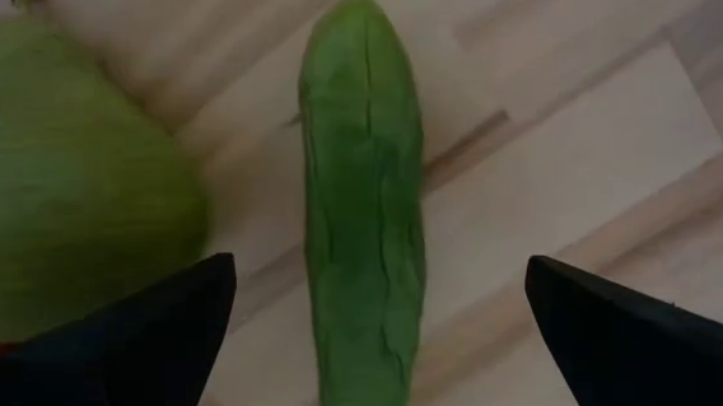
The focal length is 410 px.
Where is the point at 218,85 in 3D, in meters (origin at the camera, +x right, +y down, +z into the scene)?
(-0.048, -0.039, 0.136)

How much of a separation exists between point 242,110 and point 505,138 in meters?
0.09

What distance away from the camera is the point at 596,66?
13.1 cm

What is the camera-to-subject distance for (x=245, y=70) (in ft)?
0.44

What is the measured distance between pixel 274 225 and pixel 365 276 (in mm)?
48

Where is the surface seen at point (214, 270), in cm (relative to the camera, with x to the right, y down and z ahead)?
(-3.3, 1.5, 9.2)

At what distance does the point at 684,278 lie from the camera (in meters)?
0.15

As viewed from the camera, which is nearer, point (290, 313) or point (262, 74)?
point (262, 74)

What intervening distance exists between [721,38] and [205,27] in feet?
0.53

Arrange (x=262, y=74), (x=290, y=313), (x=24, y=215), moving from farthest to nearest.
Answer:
(x=290, y=313)
(x=262, y=74)
(x=24, y=215)

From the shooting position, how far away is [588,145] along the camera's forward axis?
0.14 meters

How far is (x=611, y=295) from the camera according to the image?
3.18 inches

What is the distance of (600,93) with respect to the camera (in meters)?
0.13

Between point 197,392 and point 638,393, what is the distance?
85mm

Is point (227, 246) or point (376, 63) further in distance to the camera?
point (227, 246)

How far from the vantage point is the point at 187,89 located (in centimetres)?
13.6

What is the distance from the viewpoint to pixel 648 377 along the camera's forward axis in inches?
2.80

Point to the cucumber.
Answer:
(362, 203)
